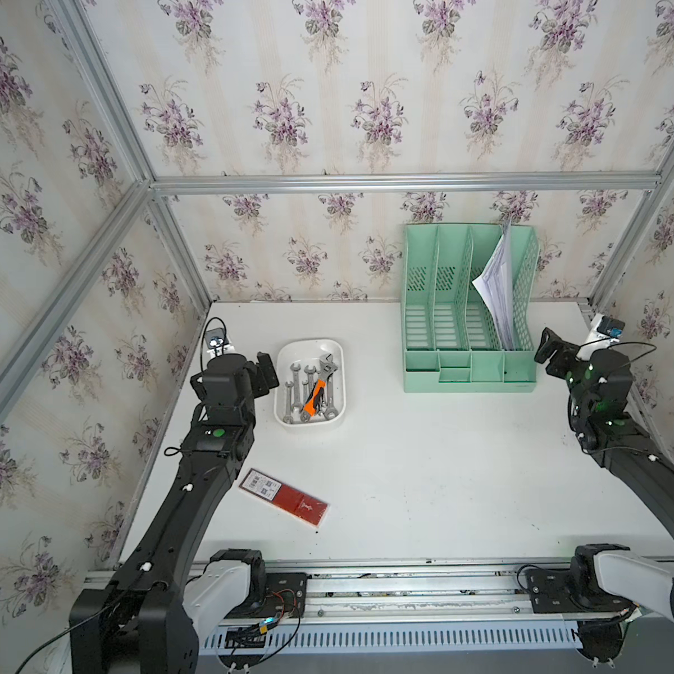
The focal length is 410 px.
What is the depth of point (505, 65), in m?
0.820
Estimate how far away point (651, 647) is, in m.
0.705
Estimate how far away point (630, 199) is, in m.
1.022
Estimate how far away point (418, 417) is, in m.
0.994
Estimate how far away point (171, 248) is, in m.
1.076
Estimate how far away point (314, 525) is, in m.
0.821
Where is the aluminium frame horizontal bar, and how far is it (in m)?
(226, 179), 0.974 m
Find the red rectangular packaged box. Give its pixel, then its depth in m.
(310, 509), 0.832 m
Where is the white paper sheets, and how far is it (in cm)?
(493, 280), 90.9 cm
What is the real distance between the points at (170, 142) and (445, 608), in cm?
109.9
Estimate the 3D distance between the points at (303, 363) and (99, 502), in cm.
50.9
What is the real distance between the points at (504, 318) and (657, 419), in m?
0.473
